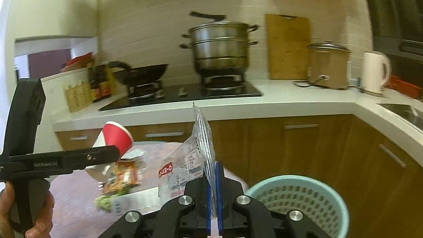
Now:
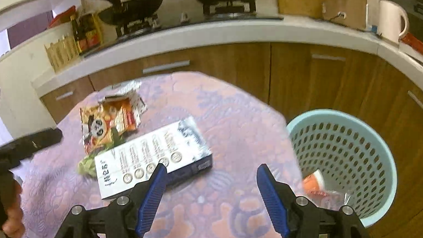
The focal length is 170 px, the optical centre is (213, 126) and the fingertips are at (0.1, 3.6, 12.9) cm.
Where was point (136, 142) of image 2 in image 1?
[138, 194]
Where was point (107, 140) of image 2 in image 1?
[117, 188]
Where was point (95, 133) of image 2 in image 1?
[110, 180]
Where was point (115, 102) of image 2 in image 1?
[124, 162]
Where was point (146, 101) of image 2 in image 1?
[147, 163]
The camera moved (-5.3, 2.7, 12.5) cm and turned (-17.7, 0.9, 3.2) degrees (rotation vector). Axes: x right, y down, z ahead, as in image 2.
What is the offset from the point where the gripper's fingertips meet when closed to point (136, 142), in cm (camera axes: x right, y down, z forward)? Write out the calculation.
Same point in image 1: (138, 194)
Lens distortion: too large to triangulate
Depth ~ 17.2 cm
Right of the camera ~ -8.4 cm
Down from the camera ~ 1.7 cm
From the fingertips = (right, down, depth) - fingertips = (-8.4, 1.7, 17.2) - (0.1, 3.6, 12.9) = (-8.5, -1.9, 4.3) cm
Is that point where the fingertips would close? no
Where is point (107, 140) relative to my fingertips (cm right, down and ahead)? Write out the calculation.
Same point in image 1: (117, 188)
Lens distortion: too large to triangulate
Depth ~ 22.6 cm
Right of the camera ~ -16.5 cm
Down from the camera ~ 2.2 cm
From the fingertips = (right, down, depth) - fingertips = (-16.5, 2.2, 22.6) - (0.1, 3.6, 12.9) = (-16.6, -1.4, 9.7) cm
Is that point where the fingertips would close? no
